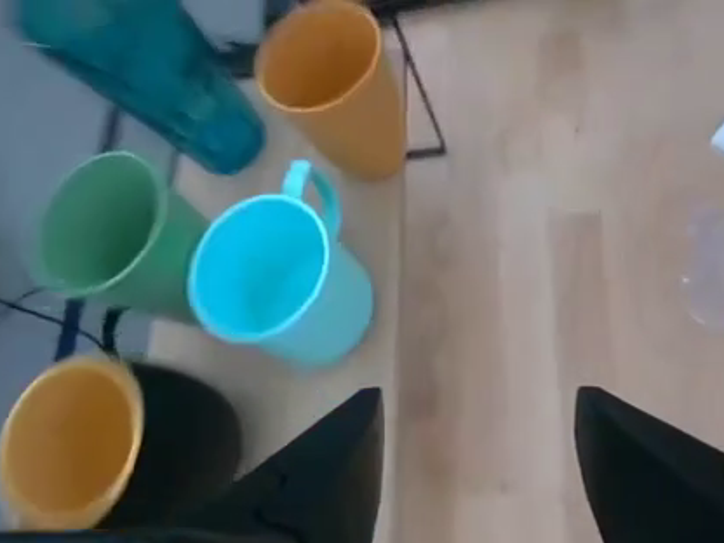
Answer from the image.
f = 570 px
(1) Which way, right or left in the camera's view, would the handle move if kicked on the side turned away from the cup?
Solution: Left
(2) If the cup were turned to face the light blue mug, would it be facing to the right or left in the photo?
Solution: Right
